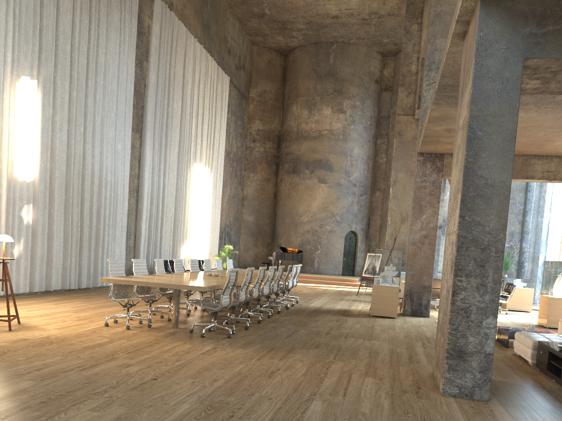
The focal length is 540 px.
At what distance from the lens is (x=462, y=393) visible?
16.8 feet

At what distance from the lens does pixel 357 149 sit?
89.8 ft

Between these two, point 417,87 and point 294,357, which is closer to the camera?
point 294,357

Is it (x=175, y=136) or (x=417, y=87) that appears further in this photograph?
(x=417, y=87)

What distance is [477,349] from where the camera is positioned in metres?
5.15

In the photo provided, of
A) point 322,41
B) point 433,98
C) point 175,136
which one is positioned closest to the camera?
point 433,98

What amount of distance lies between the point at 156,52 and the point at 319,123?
1165 centimetres

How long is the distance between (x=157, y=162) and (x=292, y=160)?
11537 millimetres

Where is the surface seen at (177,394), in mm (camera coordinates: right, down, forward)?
(-902, 1601, 4507)

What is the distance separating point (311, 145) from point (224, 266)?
8.30m

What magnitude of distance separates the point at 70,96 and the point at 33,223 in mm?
3158

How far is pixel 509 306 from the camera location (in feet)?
53.8

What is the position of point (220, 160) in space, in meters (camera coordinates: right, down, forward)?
(-2.60, -2.11, 23.48)

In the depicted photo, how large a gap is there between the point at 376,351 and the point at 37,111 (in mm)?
8644

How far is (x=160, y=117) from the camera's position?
1741 cm

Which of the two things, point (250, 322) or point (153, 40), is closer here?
point (250, 322)

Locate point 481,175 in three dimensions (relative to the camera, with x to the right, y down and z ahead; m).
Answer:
(1.92, -0.33, 5.30)

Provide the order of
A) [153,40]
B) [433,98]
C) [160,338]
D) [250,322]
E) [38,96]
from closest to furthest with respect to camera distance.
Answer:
[160,338] → [433,98] → [250,322] → [38,96] → [153,40]

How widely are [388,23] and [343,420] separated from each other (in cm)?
2345

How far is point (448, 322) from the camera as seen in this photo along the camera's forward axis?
5.25 m

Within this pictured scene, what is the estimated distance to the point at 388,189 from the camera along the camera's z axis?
27678mm

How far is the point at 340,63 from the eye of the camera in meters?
27.4

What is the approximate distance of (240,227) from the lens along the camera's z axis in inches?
1096
